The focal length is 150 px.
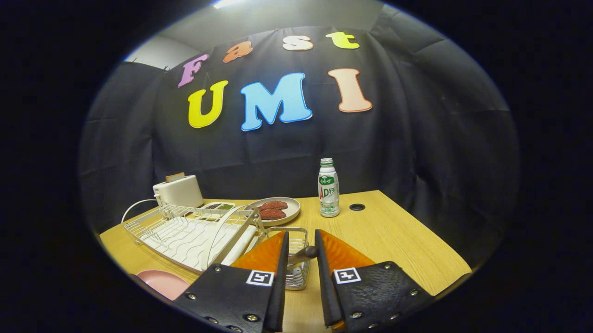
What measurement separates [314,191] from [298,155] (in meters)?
0.199

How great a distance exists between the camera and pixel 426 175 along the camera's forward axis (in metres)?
0.544

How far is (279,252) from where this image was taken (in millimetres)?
99

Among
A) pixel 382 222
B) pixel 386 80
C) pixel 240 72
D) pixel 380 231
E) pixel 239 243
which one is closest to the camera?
pixel 239 243

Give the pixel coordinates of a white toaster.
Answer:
[178, 190]

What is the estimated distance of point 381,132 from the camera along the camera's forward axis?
610 mm

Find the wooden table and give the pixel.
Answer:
(398, 241)

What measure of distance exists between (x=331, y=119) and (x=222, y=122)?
536 millimetres

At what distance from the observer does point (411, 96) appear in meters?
0.508

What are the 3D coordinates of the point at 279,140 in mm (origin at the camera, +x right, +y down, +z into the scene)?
(-94, -164, 653)

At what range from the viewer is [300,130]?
0.637m

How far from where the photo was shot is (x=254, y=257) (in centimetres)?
8.9

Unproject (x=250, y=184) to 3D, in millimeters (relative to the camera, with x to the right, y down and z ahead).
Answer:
(-240, 66, 694)

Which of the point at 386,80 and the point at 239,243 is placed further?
the point at 386,80

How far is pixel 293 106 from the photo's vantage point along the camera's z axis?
0.624 m

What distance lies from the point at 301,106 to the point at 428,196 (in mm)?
775

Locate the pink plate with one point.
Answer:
(164,281)

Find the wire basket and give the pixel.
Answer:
(296, 263)

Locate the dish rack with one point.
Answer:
(185, 231)

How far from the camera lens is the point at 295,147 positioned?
65.1 centimetres

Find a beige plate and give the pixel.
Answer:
[293,209]

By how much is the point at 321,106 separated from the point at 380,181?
0.483 metres

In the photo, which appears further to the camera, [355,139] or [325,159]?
[355,139]
